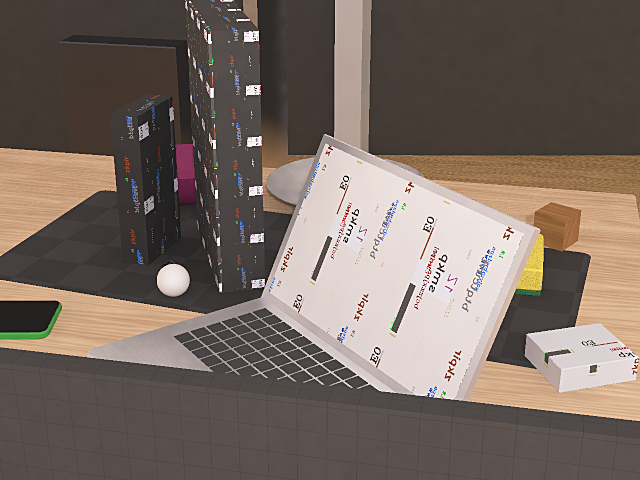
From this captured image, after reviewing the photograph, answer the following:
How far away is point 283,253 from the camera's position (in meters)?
1.121

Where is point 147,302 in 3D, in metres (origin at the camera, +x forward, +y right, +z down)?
(1.149, -0.196, 0.071)

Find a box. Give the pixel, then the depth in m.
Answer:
(227, 141), 1.098 m

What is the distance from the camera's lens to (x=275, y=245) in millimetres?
1294

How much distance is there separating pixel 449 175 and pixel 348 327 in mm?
2807

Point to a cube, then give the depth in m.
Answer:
[558, 225], 1.268 m

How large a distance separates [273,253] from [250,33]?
0.316m

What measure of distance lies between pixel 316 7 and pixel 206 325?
2842mm

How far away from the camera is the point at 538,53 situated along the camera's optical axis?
381.5 centimetres

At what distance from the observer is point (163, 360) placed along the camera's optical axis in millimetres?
1008

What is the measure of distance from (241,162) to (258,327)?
18.4 centimetres

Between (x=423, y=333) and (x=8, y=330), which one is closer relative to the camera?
(x=423, y=333)

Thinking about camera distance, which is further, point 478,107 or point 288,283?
point 478,107

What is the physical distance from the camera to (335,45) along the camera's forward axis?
3.642 meters

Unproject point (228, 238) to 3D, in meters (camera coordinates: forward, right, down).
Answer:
(1.144, -0.103, -0.002)

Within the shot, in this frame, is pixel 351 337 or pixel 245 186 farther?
pixel 245 186

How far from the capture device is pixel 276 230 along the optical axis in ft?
4.389

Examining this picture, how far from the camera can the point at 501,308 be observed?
880 mm

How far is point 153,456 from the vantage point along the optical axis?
2.311 ft
